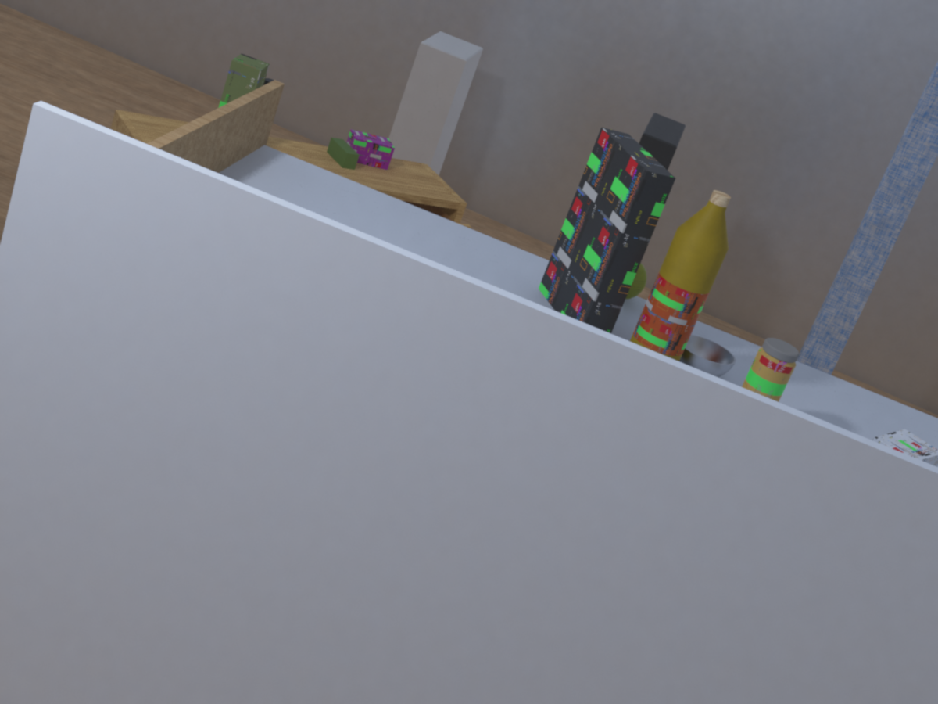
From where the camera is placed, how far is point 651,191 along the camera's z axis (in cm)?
240.0

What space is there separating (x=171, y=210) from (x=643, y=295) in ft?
12.948

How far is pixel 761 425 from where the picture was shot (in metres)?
1.772

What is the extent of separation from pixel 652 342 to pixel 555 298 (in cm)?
21.6

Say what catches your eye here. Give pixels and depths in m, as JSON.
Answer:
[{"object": "jar", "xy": [771, 368], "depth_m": 2.390}, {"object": "bowl", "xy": [707, 356], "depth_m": 2.586}]

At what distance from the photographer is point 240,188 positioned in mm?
1811

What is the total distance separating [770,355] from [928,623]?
0.667 m

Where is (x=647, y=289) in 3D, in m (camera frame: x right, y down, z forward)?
(0.677, -0.238, 5.734)

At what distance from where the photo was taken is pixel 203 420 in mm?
1925

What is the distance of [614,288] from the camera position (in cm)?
246.8

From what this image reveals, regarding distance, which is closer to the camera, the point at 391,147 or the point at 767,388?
the point at 767,388

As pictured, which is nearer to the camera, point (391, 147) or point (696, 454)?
point (696, 454)

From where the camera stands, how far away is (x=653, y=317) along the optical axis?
96.52 inches

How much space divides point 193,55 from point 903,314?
2919mm

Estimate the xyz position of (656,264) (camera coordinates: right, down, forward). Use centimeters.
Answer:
(70.9, -33.2, 571.0)

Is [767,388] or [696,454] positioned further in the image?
[767,388]

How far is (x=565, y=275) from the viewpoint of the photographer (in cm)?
257.4

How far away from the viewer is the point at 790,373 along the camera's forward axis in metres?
2.403
